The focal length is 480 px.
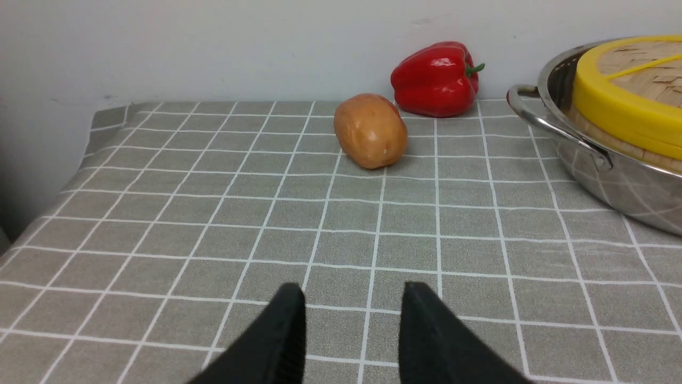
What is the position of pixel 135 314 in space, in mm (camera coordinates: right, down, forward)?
(-132, 74, 308)

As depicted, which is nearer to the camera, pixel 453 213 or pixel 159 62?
pixel 453 213

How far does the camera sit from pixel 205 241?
36.1 centimetres

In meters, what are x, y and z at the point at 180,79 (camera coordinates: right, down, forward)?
(-0.192, -0.140, 0.572)

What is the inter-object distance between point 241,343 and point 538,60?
53.4 cm

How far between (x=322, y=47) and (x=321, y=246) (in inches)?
10.83

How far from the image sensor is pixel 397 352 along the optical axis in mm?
276

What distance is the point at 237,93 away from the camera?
57.7 cm

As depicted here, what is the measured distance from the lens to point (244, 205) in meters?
0.395

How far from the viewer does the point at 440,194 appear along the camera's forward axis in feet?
1.301

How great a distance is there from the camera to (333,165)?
0.440 metres

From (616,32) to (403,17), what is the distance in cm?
22.4

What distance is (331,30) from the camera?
0.524m

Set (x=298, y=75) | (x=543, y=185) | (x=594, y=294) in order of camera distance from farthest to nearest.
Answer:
1. (x=298, y=75)
2. (x=543, y=185)
3. (x=594, y=294)

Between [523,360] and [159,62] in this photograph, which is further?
[159,62]

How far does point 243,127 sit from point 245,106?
5.2cm

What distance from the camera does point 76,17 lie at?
1.758ft

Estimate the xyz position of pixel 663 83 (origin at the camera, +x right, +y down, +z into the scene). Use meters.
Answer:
(0.242, -0.086, 0.363)

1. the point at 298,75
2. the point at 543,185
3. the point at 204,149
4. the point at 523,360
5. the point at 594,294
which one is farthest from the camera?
the point at 298,75

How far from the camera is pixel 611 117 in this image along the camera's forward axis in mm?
346

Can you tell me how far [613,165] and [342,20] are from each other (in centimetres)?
31.2

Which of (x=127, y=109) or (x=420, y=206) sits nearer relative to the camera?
(x=420, y=206)

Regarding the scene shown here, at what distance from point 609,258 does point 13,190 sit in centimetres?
75.9
